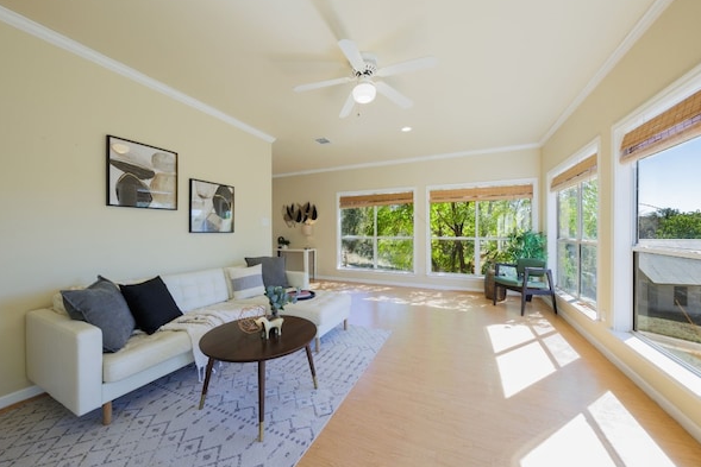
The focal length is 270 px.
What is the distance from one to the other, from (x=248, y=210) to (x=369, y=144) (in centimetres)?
234

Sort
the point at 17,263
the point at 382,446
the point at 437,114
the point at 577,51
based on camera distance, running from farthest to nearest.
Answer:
the point at 437,114 > the point at 577,51 > the point at 17,263 > the point at 382,446

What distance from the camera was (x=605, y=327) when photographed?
2.70 meters

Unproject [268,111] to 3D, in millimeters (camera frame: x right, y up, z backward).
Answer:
(-1031, 1519, -3375)

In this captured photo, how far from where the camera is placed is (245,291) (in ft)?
10.5

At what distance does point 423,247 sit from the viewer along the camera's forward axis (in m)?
5.74

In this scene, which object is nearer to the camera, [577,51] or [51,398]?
[51,398]

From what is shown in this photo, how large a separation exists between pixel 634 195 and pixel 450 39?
2.08m

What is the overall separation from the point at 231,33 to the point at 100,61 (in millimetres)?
1300

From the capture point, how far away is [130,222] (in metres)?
2.55

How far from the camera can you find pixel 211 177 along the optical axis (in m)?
3.38

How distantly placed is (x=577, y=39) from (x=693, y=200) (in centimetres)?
142

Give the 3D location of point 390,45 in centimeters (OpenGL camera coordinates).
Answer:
(32, 151, -224)

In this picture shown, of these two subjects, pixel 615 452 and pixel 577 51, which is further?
pixel 577 51

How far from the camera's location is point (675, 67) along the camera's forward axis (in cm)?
186

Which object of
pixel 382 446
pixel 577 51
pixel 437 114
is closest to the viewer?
pixel 382 446

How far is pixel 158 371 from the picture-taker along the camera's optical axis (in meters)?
1.93

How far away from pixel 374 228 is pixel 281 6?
4.77m

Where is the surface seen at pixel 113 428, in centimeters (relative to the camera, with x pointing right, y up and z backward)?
(-146, -120, -162)

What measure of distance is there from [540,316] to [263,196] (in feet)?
14.2

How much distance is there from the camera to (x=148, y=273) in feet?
8.84

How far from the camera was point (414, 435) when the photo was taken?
5.37 ft

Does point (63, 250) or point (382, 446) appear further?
point (63, 250)
